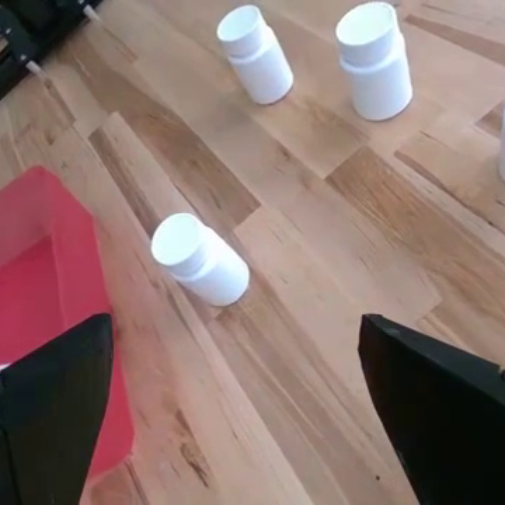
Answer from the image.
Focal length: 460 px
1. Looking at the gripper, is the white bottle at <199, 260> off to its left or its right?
left
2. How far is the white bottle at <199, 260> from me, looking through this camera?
27 cm
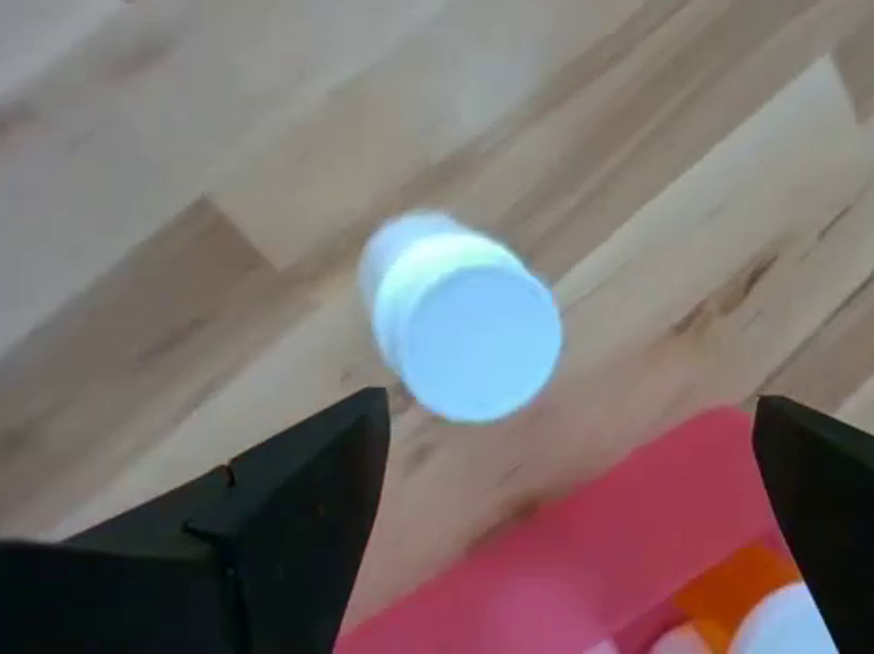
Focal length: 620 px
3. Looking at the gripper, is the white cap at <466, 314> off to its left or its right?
left
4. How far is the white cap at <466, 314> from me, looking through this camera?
13 cm
